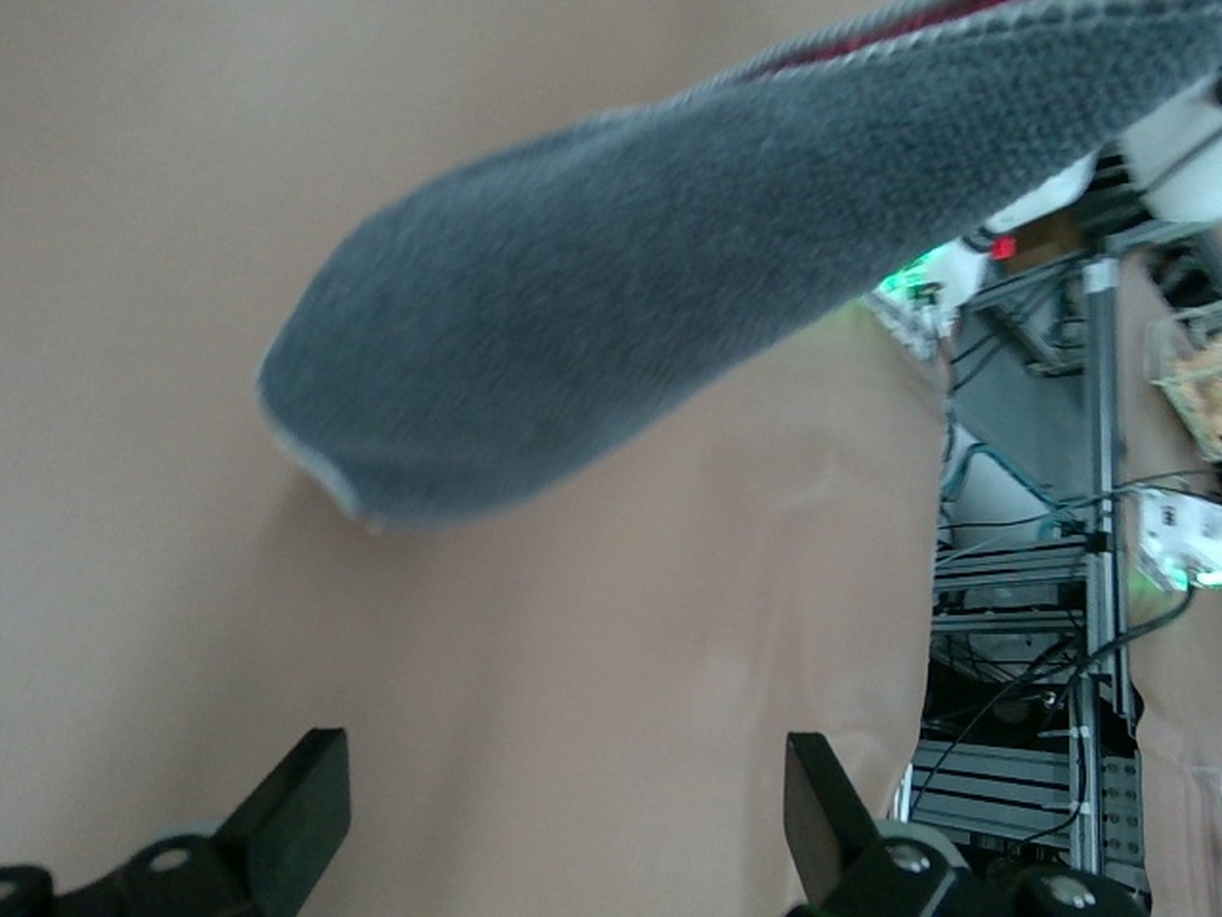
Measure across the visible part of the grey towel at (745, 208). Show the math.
Physical size ≈ 7.4 cm
Edges: (678, 96), (811, 320)
Size in the image = √((811 − 678)² + (320 − 96)²) = 261 px
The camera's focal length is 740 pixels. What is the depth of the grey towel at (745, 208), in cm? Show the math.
Distance from the camera = focal length × physical size / size in the image = 740 × 7.4 / 261 = 21.0 cm
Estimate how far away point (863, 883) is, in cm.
9.8
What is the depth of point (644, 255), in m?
0.21
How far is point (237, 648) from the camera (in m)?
0.44
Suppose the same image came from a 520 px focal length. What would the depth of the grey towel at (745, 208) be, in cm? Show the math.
Distance from the camera = focal length × physical size / size in the image = 520 × 7.4 / 261 = 14.7 cm
